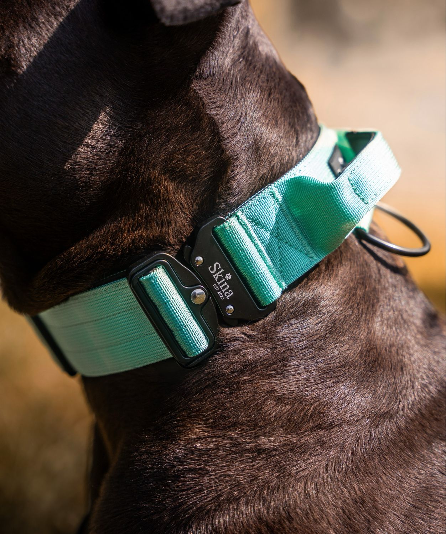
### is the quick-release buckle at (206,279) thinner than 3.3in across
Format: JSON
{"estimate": true}

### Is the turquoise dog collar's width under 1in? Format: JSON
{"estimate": false}

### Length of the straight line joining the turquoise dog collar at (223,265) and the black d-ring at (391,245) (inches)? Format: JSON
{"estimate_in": 4.3}

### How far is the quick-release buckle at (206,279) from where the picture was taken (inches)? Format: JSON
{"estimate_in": 14.2}

